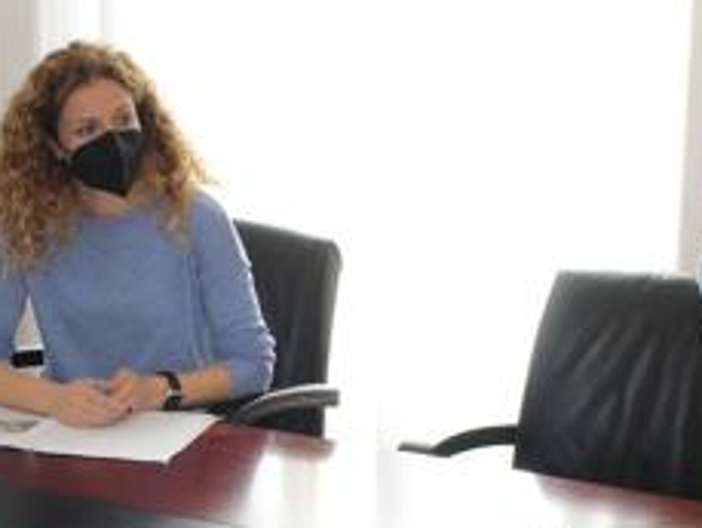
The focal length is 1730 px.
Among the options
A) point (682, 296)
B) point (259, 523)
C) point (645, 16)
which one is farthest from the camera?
point (645, 16)

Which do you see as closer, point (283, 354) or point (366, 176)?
point (283, 354)

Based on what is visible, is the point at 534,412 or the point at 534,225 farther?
the point at 534,225

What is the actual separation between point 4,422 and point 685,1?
1.81 metres

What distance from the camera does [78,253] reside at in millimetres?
2942

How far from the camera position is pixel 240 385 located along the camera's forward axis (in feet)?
9.56

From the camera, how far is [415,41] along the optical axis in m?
3.96

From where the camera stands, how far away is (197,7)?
423 cm

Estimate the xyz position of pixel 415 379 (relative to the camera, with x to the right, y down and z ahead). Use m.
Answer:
(0.15, 0.27, 4.05)

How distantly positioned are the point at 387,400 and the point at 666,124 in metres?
0.90

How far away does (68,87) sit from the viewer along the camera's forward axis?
113 inches

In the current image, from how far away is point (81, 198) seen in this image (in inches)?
116

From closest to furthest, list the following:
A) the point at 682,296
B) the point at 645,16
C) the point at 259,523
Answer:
the point at 259,523
the point at 682,296
the point at 645,16

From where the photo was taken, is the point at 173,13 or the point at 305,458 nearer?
the point at 305,458

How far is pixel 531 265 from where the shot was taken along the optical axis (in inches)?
154

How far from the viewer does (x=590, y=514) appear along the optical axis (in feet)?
7.42

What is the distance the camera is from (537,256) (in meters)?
3.90

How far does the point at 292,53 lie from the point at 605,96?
77 cm

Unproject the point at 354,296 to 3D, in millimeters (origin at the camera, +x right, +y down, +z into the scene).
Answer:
(6, 77, 4116)

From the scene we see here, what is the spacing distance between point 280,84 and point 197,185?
1195 mm

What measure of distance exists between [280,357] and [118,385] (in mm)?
562

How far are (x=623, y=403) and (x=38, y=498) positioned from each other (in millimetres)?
962

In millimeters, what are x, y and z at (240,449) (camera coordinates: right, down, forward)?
(-160, 270, 2501)
